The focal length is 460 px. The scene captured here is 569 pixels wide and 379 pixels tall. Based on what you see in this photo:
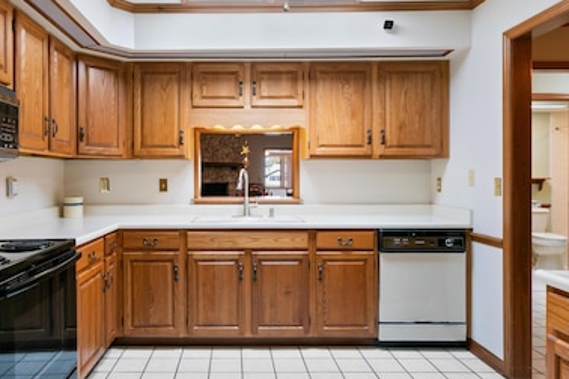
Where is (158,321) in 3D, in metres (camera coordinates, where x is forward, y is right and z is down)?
(3.11, -0.88, 0.91)

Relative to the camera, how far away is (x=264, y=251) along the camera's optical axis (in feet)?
10.5

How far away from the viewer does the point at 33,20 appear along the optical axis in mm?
2346

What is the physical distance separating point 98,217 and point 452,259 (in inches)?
102

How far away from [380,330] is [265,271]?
2.90 ft

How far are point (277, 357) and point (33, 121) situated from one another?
2.09m

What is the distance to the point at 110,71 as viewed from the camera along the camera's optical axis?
3.24 metres

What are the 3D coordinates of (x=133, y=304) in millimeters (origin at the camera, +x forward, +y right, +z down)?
(3086, -1050, 794)

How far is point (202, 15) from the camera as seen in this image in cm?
317

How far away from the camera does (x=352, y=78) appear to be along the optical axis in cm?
358

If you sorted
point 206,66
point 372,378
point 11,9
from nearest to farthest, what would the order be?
point 11,9 → point 372,378 → point 206,66

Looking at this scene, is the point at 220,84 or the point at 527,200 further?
the point at 220,84

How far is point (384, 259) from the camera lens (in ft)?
10.7

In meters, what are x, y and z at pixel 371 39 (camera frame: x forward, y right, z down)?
(3.30, 0.59, -1.05)

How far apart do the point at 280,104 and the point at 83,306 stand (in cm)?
200

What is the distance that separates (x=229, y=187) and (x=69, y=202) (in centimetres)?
125

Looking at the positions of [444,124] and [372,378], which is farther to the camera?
[444,124]

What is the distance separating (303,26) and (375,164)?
1303 millimetres

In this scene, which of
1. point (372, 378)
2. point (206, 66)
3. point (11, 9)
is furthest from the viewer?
point (206, 66)

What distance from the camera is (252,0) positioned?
308cm

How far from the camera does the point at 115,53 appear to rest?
10.3 feet

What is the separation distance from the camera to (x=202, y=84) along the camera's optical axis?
3.45 metres

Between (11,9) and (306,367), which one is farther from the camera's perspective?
(306,367)
